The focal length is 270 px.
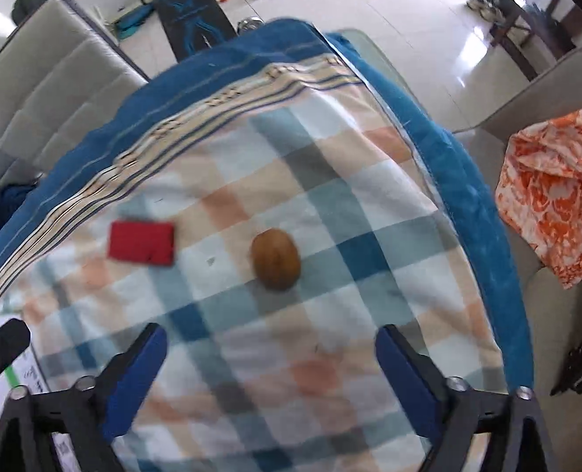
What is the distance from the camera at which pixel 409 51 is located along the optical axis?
3.195 feet

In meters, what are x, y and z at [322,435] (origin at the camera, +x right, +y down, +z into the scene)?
(0.029, 0.164, 0.180)

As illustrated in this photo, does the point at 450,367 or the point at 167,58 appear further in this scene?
the point at 167,58

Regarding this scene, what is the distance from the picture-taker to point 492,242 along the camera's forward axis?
176mm

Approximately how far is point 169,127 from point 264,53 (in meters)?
0.103

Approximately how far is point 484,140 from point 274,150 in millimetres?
604

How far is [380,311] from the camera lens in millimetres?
184

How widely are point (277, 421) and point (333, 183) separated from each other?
192mm

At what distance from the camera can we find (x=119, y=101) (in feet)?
1.694

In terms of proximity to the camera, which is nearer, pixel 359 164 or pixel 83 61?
pixel 359 164

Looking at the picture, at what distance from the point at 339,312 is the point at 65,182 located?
0.303 metres

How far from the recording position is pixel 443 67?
95.6 centimetres

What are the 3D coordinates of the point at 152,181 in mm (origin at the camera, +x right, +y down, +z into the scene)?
(-115, -48, 204)

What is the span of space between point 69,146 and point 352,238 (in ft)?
2.494

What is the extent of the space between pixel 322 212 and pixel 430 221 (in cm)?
8.0

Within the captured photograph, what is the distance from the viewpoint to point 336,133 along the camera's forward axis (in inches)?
7.17

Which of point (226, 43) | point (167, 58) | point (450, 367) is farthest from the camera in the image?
point (167, 58)

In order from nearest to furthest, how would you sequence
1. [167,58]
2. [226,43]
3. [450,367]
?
[450,367], [226,43], [167,58]

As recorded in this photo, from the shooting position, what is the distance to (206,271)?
0.200 meters

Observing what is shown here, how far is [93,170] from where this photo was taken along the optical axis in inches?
8.29

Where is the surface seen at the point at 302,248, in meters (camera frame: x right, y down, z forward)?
(0.008, 0.009, 0.192)

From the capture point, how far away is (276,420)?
185 mm
